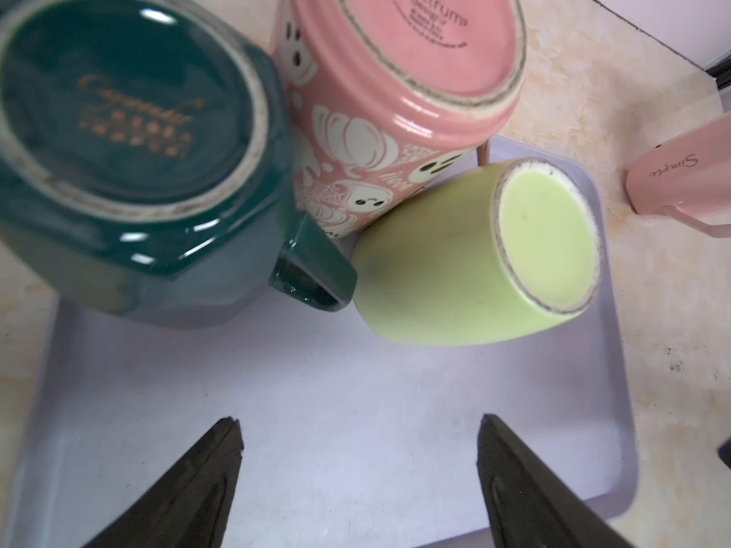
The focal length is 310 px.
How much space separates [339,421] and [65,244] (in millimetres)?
152

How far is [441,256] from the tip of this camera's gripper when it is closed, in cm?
6.8

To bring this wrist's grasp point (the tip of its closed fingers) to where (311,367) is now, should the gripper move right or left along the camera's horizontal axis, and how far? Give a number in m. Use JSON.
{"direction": "left", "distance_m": 0.027}

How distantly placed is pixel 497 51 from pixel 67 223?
11.7cm

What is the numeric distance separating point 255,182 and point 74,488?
0.500 ft

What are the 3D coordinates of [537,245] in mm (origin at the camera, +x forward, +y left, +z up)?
(111, -61, 10)

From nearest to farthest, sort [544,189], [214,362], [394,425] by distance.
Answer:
[544,189], [214,362], [394,425]

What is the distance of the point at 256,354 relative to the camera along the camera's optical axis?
6.32 inches

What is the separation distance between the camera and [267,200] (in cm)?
6.8

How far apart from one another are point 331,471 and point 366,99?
0.17 metres

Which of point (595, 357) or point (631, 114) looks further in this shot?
point (631, 114)

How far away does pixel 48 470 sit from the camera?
0.399 feet

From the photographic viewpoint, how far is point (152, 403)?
13.9 cm

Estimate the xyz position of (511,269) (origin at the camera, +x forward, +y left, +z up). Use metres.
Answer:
(0.105, -0.049, 0.002)

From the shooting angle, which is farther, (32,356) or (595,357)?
(595,357)

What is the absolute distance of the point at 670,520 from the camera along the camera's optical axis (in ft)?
0.94

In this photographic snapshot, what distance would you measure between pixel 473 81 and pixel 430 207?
0.164ft

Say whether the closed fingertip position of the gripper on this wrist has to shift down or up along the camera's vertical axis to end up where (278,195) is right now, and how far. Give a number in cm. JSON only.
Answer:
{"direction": "up", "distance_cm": 6.4}

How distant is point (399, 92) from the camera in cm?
8.2

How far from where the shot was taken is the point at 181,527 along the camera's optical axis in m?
0.07

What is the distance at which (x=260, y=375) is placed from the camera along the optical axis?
6.30 inches

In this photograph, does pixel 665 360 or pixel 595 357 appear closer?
pixel 595 357

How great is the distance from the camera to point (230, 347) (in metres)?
0.16

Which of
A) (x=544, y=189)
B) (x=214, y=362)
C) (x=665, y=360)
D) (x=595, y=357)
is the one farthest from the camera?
(x=665, y=360)

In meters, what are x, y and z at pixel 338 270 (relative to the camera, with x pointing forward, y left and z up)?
(0.118, 0.011, 0.001)

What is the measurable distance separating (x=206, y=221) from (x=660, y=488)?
415mm

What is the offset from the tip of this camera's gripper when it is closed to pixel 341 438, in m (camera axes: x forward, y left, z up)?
(0.076, 0.010, -0.038)
